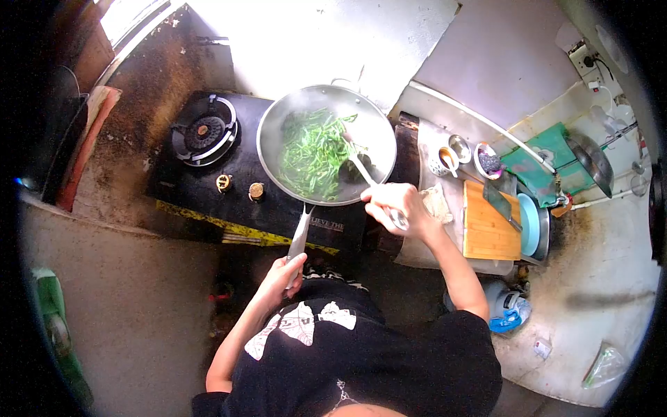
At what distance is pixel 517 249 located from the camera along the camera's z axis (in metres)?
0.700

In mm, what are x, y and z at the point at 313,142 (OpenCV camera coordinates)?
(-78, -190, 559)

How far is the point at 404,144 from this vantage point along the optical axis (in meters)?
0.668

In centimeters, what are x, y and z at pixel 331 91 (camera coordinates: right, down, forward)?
(-2.9, -34.5, 54.2)

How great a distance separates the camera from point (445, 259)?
1.109 feet

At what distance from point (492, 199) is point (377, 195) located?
24.99 inches

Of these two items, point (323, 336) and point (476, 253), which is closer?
point (323, 336)

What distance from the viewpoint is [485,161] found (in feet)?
2.219

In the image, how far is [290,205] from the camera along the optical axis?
23.35 inches

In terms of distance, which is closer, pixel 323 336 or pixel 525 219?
pixel 323 336

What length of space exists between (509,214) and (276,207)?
0.889 meters

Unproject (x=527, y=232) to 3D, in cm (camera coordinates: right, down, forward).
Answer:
(109.4, 12.2, 89.7)

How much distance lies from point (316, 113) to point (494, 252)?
2.513 ft

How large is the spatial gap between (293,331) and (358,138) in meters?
0.528

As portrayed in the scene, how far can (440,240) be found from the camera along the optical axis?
337 mm

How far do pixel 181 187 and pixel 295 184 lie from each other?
407 millimetres

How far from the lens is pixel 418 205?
333 millimetres

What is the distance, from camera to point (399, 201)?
1.069 feet

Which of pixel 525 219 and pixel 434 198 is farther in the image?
pixel 525 219

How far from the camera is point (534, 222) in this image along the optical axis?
2.807 ft

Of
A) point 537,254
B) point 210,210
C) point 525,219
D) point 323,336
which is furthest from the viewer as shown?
point 525,219

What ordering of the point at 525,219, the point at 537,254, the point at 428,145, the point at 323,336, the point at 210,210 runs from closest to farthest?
the point at 323,336
the point at 210,210
the point at 428,145
the point at 537,254
the point at 525,219

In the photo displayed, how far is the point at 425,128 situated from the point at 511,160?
1.486 feet
